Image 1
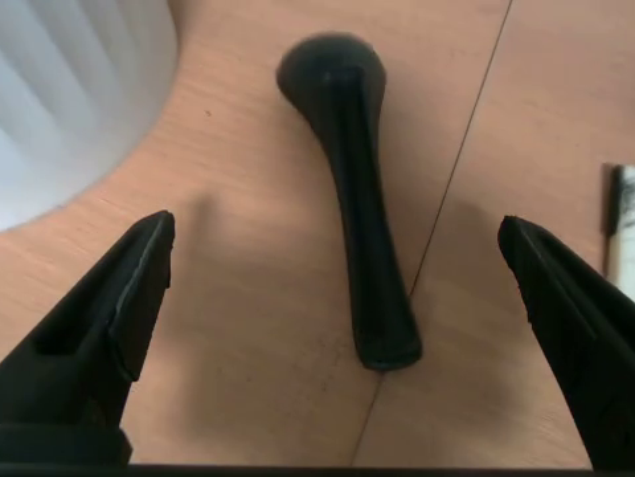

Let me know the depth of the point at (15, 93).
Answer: Roughly 5.2 in
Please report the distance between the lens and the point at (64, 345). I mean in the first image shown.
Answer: Roughly 3.1 in
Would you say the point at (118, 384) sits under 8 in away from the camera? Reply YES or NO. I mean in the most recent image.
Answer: YES
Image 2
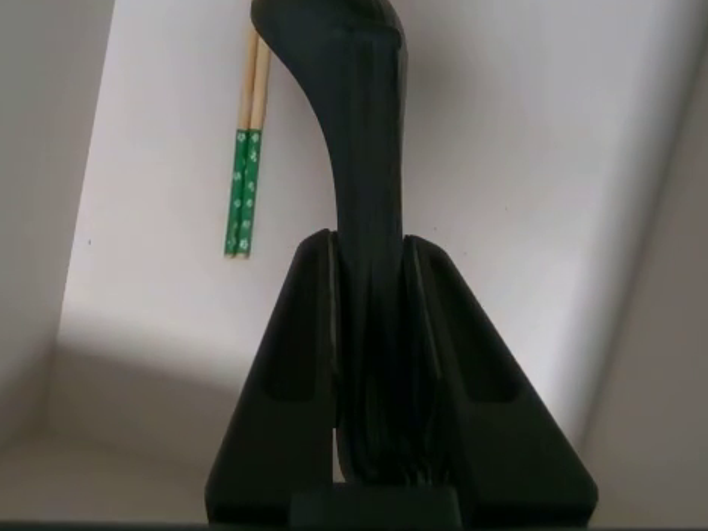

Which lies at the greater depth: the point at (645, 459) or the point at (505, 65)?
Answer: The point at (505, 65)
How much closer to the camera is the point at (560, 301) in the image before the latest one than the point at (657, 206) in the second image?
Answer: 7.4 in
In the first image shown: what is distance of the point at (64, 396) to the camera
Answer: Roughly 2.6 in
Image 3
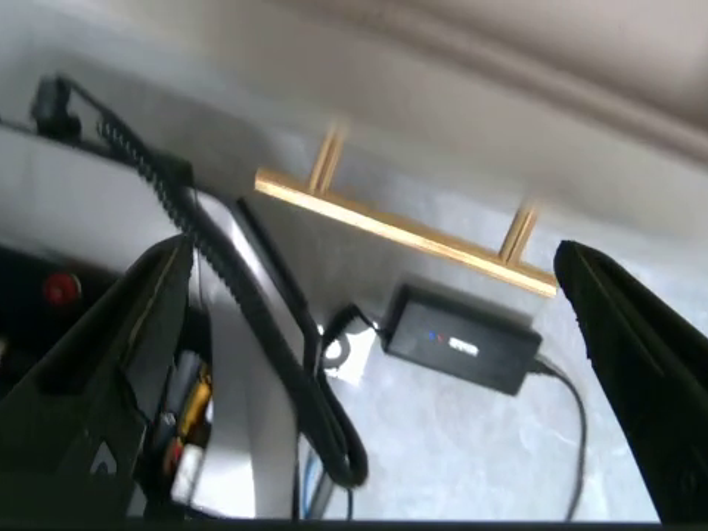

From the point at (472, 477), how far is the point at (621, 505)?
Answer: Roughly 10.2 in
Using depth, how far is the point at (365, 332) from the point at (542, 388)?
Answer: Roughly 11.6 in
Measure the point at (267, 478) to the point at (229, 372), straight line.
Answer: Roughly 4.7 in
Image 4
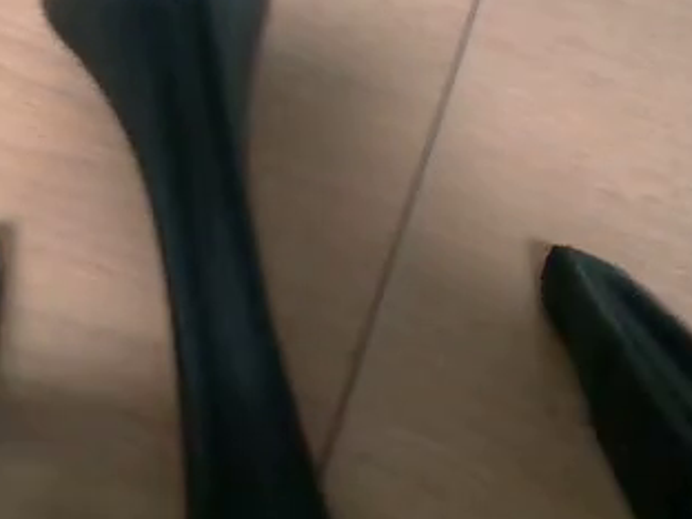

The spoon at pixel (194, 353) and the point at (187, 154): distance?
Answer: Roughly 1.4 in
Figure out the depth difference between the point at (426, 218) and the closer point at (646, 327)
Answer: Roughly 1.4 in
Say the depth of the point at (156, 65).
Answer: Roughly 5.1 in
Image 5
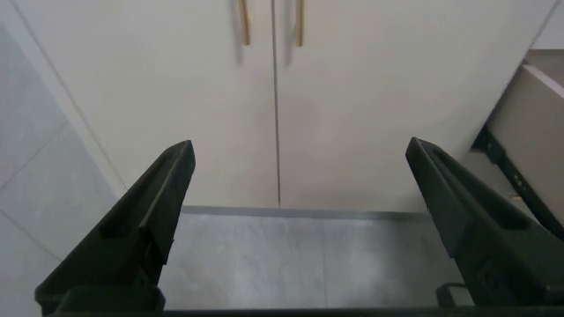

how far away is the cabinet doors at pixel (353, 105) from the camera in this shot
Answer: Roughly 22.6 in
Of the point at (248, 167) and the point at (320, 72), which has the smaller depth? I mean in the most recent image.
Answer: The point at (320, 72)
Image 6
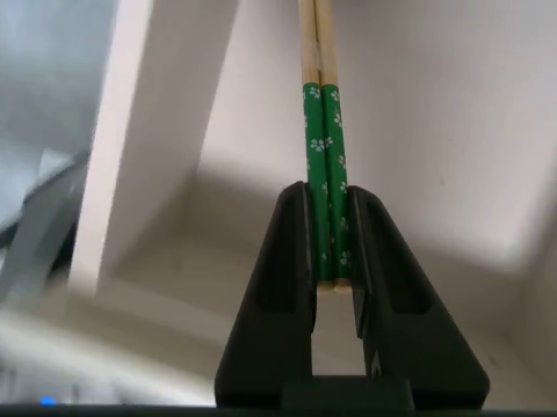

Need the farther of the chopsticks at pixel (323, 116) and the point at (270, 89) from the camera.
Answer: The point at (270, 89)
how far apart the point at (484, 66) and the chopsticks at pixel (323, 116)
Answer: Roughly 9.9 in
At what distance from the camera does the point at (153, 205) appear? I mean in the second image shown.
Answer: Roughly 11.3 in
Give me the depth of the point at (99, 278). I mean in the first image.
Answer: Roughly 3.6 in
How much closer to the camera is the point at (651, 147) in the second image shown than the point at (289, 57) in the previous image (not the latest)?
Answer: 8.7 in
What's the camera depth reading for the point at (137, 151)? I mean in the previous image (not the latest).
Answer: Roughly 27.1 in
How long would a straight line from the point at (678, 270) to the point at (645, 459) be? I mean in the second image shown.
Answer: Roughly 3.7 in
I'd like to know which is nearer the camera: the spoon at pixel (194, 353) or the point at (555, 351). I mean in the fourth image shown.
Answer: The spoon at pixel (194, 353)
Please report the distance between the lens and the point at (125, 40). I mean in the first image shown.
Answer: Roughly 6.3 in
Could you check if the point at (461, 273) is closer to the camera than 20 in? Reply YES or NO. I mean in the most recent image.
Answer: YES
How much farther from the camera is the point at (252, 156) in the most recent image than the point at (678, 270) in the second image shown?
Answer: 3.3 in
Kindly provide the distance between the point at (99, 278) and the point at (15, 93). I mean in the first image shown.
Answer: Roughly 3.3 in
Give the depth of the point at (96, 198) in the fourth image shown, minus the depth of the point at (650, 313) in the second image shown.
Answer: -5.3 in
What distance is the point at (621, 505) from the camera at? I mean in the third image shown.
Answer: Roughly 32.2 in
